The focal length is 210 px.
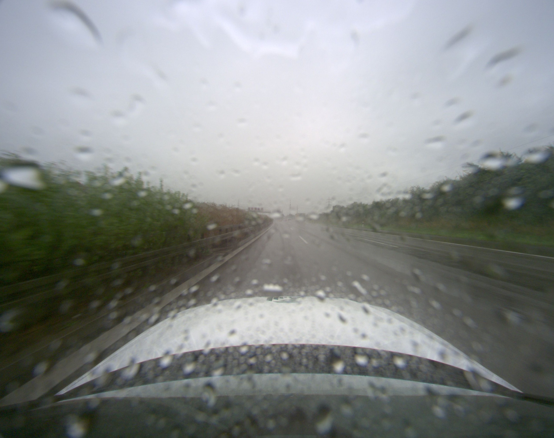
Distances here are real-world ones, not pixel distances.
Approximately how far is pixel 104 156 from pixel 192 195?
2.96m

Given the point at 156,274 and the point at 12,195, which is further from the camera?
the point at 156,274

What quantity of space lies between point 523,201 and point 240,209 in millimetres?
24086

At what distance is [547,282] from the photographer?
467cm

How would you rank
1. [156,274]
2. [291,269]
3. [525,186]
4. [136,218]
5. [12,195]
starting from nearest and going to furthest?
1. [12,195]
2. [136,218]
3. [156,274]
4. [291,269]
5. [525,186]

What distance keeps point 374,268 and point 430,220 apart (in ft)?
81.1

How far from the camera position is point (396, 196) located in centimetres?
3854

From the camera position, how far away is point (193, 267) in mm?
6129

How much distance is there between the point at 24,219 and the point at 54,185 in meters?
0.55

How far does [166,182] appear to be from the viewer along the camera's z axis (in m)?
5.81

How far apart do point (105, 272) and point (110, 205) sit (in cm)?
118

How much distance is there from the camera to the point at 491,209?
18816mm

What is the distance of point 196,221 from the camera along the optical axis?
7.14 metres

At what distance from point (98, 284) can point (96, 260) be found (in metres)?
0.57

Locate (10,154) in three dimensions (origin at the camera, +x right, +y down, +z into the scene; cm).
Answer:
(-350, -81, 268)

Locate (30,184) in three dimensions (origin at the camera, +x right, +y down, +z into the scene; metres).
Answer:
(-3.22, -0.43, 2.67)

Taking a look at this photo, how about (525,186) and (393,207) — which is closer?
(525,186)

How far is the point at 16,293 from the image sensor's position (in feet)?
8.19

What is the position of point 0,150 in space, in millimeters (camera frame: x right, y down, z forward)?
(-3409, -814, 2521)

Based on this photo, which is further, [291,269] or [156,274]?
[291,269]

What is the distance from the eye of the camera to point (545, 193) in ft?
47.0

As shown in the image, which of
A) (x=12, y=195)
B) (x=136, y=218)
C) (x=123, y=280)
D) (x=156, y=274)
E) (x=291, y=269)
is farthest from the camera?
(x=291, y=269)

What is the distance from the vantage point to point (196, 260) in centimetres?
709
